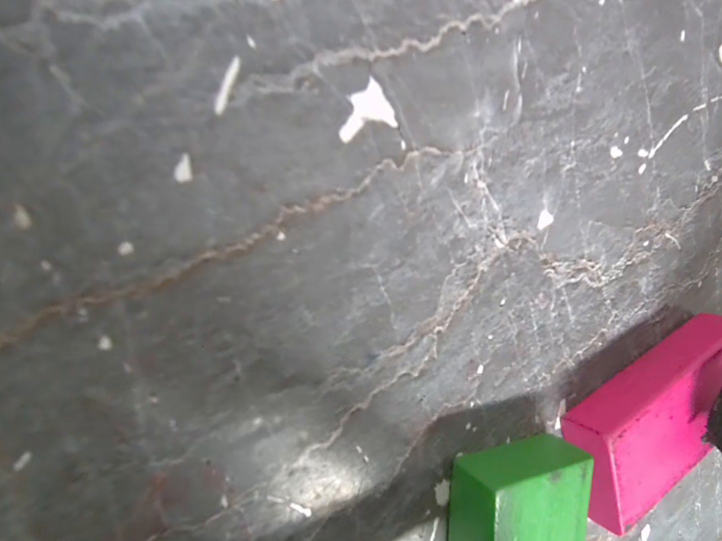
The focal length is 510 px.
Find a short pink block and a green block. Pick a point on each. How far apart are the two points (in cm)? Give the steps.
Short pink block: pixel (641, 423), depth ≈ 11.7 cm
Green block: pixel (519, 487), depth ≈ 10.0 cm
Gap in the image plane ≈ 3.2 cm
Depth gap = 11.7 − 10.0 = 1.7 cm
Distance = √(gap in the image plane² + depth gap²) = √(3.2² + 1.7²) = 3.6 cm
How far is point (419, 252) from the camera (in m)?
0.10
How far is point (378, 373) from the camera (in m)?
0.10
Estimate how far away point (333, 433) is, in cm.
9.2
